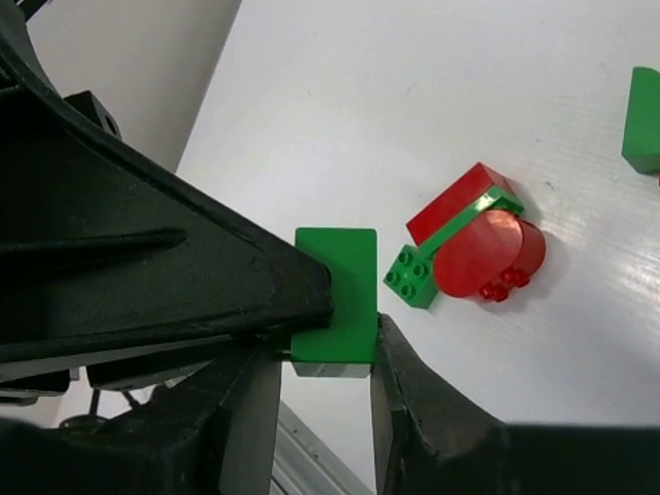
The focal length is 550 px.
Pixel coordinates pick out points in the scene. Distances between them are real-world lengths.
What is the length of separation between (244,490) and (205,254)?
0.051 meters

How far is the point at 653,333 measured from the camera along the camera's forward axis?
0.898ft

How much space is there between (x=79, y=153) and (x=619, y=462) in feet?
0.415

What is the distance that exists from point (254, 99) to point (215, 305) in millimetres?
480

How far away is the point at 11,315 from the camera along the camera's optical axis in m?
0.116

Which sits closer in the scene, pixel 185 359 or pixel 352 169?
pixel 185 359

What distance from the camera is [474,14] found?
392 millimetres

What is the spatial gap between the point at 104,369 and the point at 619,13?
1.103ft

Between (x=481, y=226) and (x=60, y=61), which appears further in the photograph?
(x=60, y=61)

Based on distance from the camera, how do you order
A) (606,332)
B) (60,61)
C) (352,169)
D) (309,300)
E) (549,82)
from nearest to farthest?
(309,300)
(606,332)
(549,82)
(352,169)
(60,61)

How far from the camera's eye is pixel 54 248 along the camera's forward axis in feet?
0.379

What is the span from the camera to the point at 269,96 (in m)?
0.547

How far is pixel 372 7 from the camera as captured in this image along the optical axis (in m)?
0.469

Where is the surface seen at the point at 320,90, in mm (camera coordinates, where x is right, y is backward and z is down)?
(-8, -494, -141)

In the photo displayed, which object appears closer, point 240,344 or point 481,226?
point 240,344

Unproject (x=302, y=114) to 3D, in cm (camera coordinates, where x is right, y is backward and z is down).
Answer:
(-2.5, -50.6, -12.3)

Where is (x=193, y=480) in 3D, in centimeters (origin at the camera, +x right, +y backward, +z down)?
(-1.6, -6.2, 2.7)

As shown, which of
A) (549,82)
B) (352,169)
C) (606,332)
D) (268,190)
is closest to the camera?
(606,332)

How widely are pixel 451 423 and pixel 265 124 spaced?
49.5 cm

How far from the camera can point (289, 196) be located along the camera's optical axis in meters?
0.496

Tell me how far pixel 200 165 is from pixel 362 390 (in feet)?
1.104

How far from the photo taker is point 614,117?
1.013 feet

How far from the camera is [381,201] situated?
419 mm
